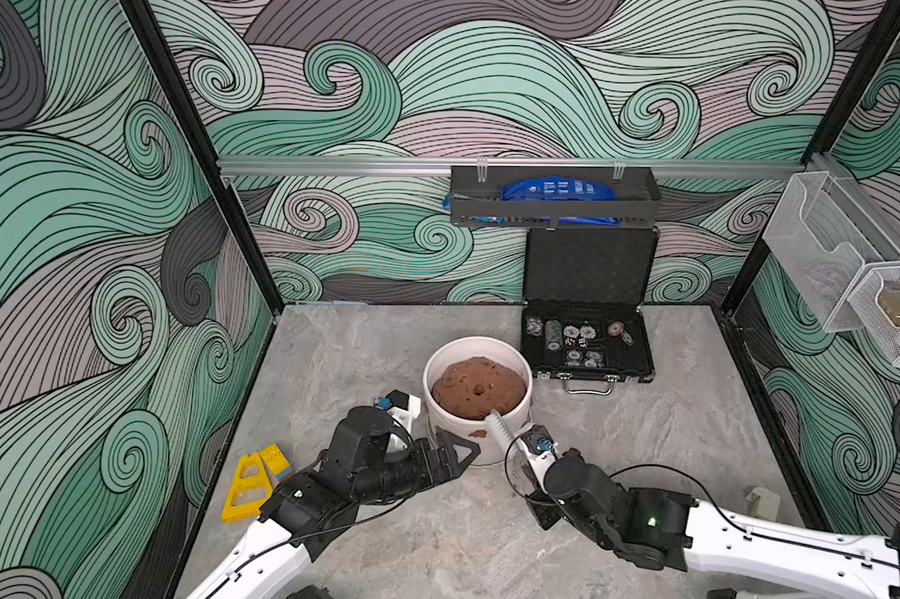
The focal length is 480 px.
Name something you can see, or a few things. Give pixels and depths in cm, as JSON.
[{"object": "black poker chip case", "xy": [583, 321], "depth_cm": 118.5}]
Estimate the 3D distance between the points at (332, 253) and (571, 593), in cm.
89.7
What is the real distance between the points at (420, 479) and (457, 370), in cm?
34.9
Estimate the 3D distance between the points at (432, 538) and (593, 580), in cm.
28.7
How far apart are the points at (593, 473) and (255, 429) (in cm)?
76.1
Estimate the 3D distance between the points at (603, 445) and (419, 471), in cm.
47.4
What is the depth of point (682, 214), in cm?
107.8
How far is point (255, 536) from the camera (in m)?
0.492
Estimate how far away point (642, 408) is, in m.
1.039
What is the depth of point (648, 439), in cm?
99.1
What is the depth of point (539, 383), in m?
1.078
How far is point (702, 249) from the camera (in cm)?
114.9
